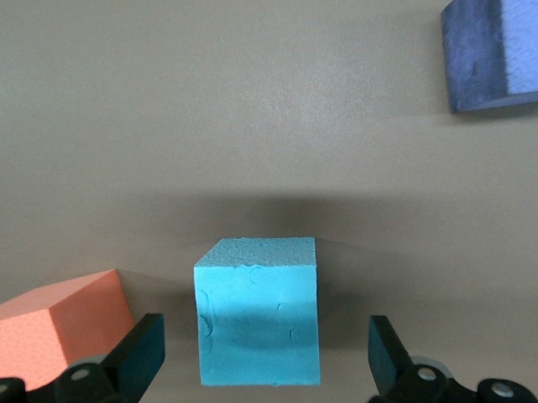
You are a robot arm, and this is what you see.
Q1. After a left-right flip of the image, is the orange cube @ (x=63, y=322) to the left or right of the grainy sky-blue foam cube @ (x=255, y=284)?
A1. Right.

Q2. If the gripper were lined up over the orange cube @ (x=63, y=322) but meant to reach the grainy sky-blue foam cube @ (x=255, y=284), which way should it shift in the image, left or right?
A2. Right.

